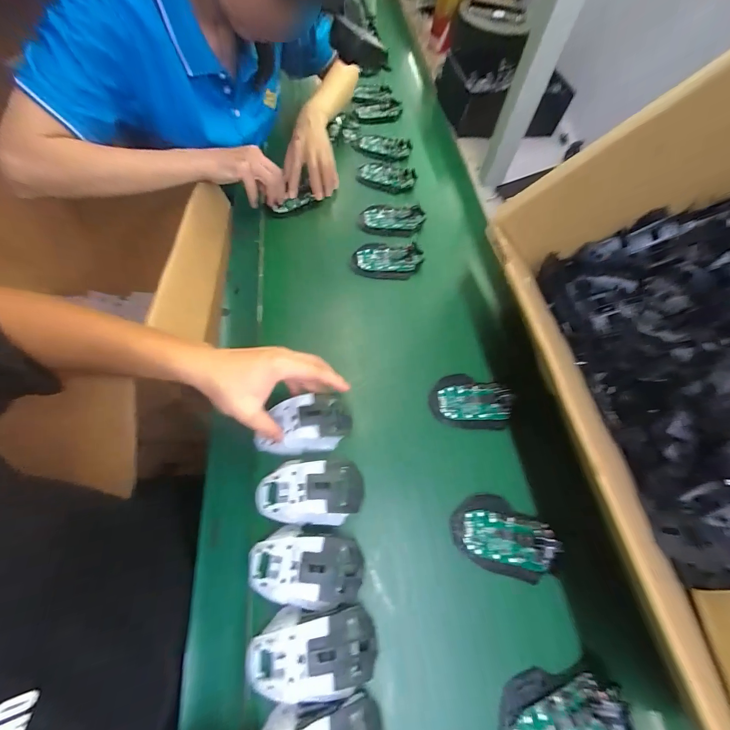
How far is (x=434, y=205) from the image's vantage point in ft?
2.592

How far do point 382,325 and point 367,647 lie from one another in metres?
0.424

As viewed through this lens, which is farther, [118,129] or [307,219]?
[307,219]

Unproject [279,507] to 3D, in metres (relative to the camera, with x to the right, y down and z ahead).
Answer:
(-0.090, 0.151, 0.340)

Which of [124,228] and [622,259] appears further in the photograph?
[124,228]

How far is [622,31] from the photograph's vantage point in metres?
0.551

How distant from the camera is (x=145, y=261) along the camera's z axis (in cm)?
90.3

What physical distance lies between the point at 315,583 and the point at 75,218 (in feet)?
3.312

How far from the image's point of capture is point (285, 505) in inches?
13.31

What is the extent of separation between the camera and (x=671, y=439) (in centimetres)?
32.4

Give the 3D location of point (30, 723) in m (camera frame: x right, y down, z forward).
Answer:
(-0.171, 0.183, 0.165)

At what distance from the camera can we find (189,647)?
0.326 metres

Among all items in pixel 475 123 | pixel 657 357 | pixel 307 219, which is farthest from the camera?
pixel 475 123

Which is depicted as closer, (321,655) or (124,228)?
(321,655)

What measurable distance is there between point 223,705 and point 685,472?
0.491 metres

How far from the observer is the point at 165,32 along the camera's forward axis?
1.490 ft

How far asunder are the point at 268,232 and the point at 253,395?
0.381 m

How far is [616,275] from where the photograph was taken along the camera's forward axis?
0.400 meters

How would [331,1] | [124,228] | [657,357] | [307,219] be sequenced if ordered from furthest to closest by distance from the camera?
[124,228] > [307,219] > [331,1] > [657,357]

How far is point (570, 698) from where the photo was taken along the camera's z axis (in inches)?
11.37

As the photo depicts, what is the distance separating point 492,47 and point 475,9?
0.533 ft

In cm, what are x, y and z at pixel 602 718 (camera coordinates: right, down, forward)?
(20.6, 30.7, 28.1)

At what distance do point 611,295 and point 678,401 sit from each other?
0.147 meters
